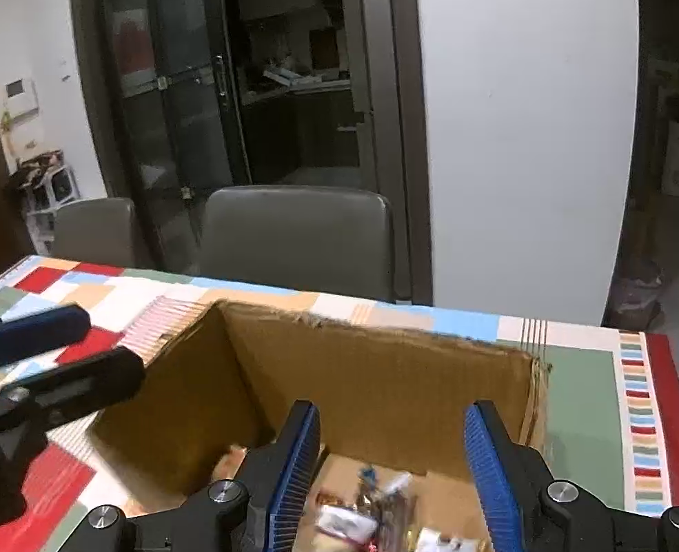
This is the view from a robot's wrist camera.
Q: checking depth order, point <437, 239> or point <345, 158> nearer the camera? Format: JSON
A: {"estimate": "point <437, 239>"}
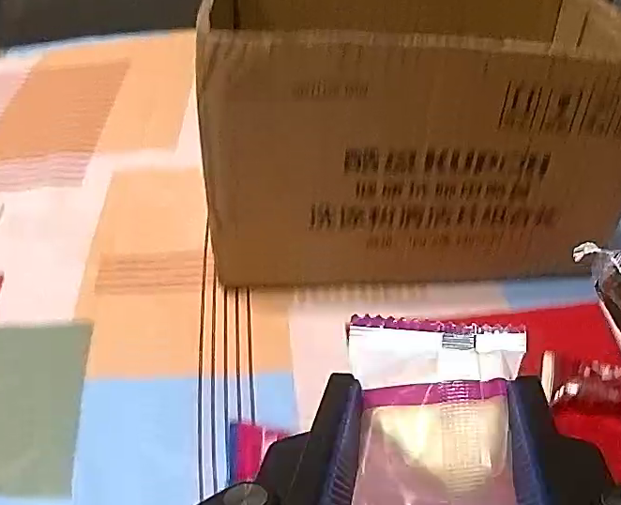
Q: checking depth order, point <90, 184> or point <43, 387> nearer the camera? Format: JSON
A: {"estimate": "point <43, 387>"}
